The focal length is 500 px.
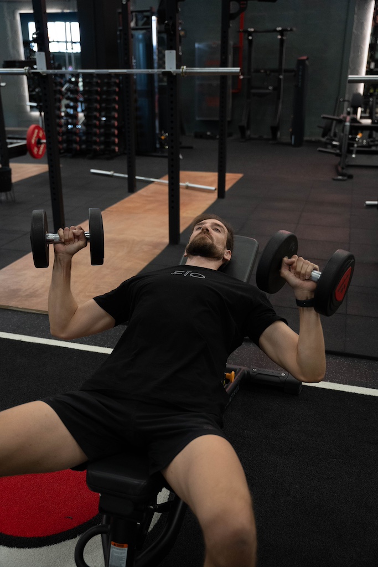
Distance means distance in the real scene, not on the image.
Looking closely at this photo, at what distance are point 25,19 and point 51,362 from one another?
988 cm

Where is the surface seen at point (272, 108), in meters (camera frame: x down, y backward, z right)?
(-3.39, -9.58, 1.61)

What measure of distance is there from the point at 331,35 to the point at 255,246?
8222mm

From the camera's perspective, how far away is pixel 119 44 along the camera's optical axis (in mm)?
7840

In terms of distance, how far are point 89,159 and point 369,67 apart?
195 inches

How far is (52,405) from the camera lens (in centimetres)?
134

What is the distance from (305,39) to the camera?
29.5ft

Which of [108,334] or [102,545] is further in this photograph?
[108,334]

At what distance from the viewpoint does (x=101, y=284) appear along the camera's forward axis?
3254mm

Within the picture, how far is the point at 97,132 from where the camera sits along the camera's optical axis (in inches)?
295

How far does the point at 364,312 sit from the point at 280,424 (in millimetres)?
1181

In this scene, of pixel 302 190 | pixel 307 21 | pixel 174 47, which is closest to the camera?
pixel 174 47

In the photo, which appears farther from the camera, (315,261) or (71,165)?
(71,165)

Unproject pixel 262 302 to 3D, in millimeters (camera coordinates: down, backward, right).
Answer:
(61, -1635, 241)

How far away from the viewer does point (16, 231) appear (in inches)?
172

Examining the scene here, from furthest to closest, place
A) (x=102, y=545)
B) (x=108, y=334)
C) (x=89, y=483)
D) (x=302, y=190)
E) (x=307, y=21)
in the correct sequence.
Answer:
(x=307, y=21), (x=302, y=190), (x=108, y=334), (x=102, y=545), (x=89, y=483)

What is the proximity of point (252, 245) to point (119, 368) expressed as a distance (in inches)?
40.4

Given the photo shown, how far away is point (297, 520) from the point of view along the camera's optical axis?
5.09ft

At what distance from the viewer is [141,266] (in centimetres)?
356

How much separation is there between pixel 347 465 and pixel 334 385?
52 cm

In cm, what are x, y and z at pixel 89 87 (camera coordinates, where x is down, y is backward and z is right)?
(-289, -732, -146)

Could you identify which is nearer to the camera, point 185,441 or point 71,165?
point 185,441

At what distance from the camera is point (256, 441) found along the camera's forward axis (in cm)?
188
